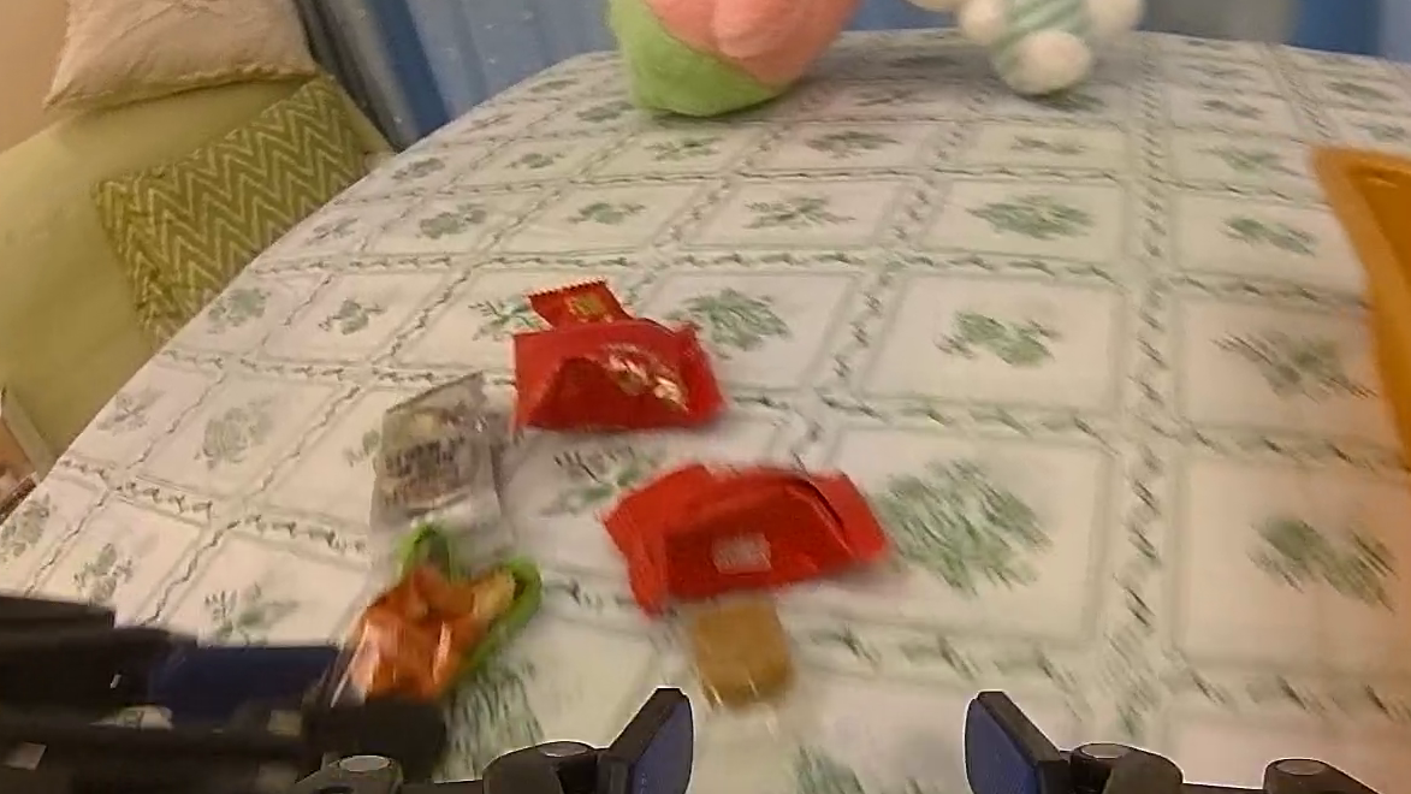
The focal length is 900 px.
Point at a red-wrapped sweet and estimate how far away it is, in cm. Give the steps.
Location: (698, 528)
Edge pixels: (621, 550), (863, 497)
Size in pixels = √((863 - 621)² + (550 - 497)²) = 248 px
Actual size ≈ 6.2 cm
Depth = focal length × actual size / size in pixels = 900 × 6.2 / 248 = 22.5 cm
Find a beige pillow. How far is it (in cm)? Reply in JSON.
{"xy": [156, 18], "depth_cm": 89.7}
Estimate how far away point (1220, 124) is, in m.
0.420
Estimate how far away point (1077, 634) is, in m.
0.198
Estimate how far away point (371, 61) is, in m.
1.152
